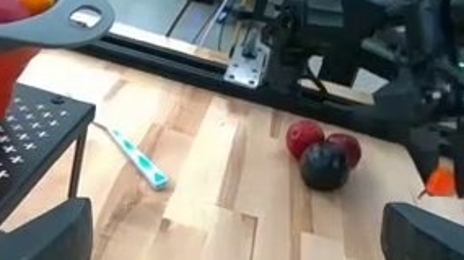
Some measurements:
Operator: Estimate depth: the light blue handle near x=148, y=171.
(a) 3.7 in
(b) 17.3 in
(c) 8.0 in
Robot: (b)
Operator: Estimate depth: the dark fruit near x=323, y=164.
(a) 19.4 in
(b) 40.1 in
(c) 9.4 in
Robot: (a)
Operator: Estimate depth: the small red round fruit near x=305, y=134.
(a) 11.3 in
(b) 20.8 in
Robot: (b)
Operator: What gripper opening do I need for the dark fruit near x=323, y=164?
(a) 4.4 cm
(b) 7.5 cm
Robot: (a)
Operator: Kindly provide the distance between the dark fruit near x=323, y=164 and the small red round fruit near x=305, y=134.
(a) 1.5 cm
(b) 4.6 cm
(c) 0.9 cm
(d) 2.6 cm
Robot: (b)
